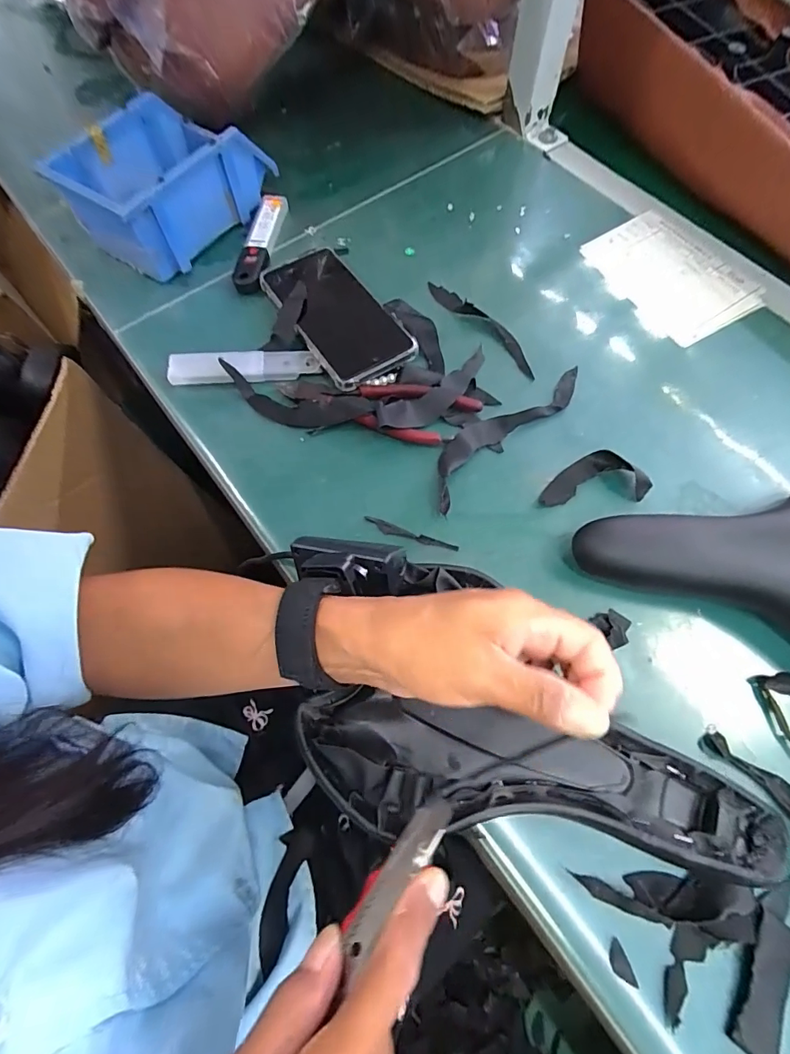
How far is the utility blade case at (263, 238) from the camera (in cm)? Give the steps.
Edge pixels: (277, 195), (241, 294)
Actual size: about 10.6 cm
Size in the image = sqrt((277 - 241)^2 + (294 - 195)^2) = 105 px
Focal length: about 460 px
Depth = focal length * actual size / size in the image = 460 * 10.6 / 105 = 46.4 cm
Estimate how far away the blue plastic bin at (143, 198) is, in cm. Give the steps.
Edge pixels: (97, 244), (235, 128)
Actual size: about 17.8 cm
Size in the image = sqrt((235 - 97)^2 + (244 - 128)^2) = 180 px
Depth = focal length * actual size / size in the image = 460 * 17.8 / 180 = 45.5 cm
